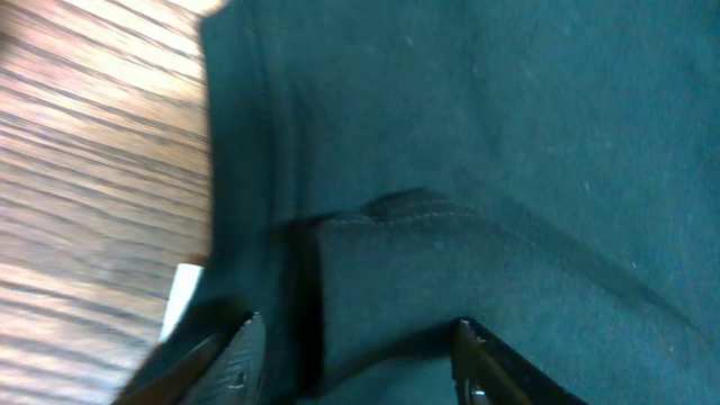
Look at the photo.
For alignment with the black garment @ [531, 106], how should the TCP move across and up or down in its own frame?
Move 6.4 cm to the right and 4.5 cm up.

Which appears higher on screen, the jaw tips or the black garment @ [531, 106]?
The black garment @ [531, 106] is higher in the image.

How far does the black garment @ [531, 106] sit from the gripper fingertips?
My estimate: 10.2 cm.

